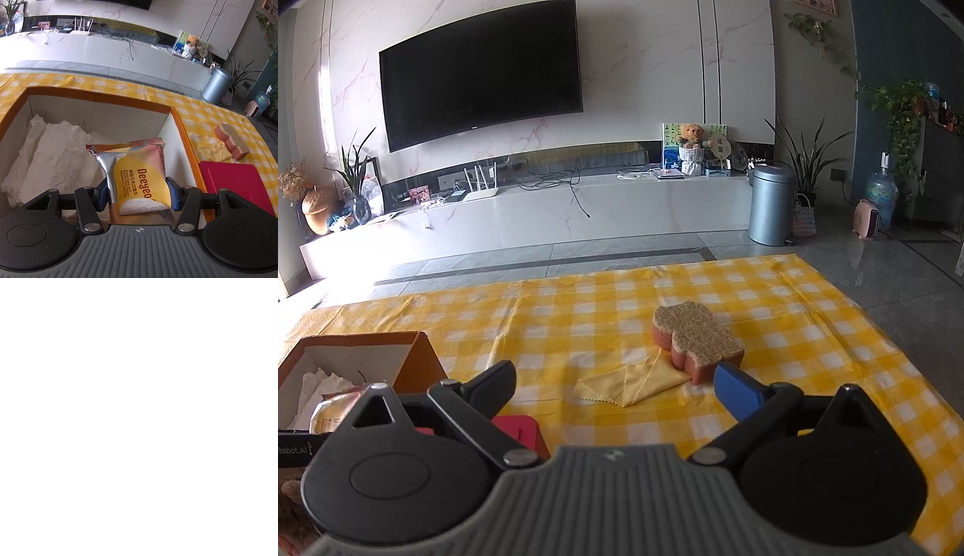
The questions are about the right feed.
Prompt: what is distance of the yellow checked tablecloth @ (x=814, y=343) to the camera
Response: 35.9 centimeters

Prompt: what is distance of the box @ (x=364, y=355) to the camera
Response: 25.5 centimeters

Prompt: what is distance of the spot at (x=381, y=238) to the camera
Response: 154.2 centimeters

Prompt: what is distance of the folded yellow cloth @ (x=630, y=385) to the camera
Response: 33.2 centimeters

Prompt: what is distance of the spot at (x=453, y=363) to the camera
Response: 37.1 centimeters

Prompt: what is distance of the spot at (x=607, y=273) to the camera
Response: 54.8 centimeters

